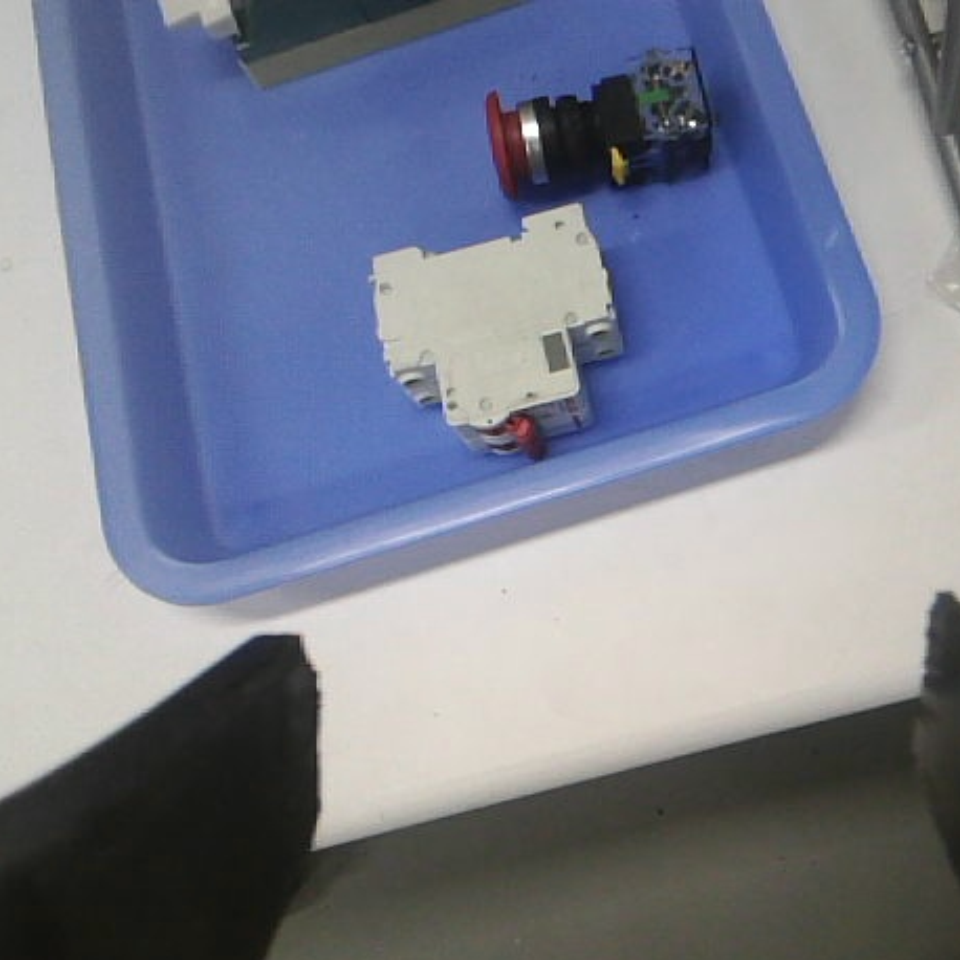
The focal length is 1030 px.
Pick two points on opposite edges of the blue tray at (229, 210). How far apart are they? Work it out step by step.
Actual span ~ 26.3 cm
Edges: (76, 308), (838, 205)
Span in pixels = sqrt((838 - 76)**2 + (308 - 205)**2) = 769 px
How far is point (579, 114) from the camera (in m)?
0.359
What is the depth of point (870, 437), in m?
0.348
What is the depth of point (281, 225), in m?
0.391
